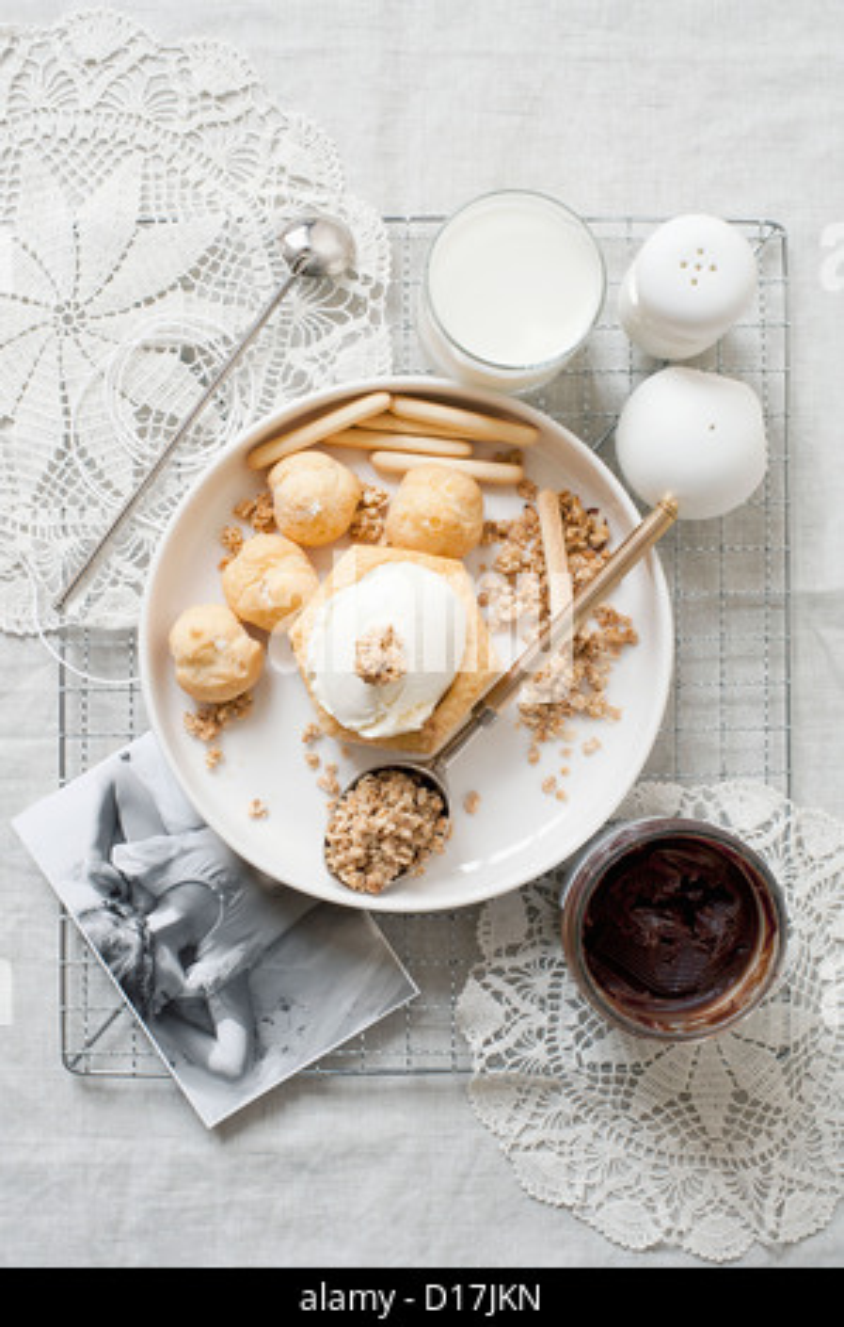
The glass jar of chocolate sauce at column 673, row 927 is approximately 88 millimetres in width.
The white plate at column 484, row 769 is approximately 213 millimetres in width.
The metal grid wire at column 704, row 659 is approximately 282 millimetres in width.
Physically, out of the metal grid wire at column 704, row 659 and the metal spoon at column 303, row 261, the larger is the metal grid wire.
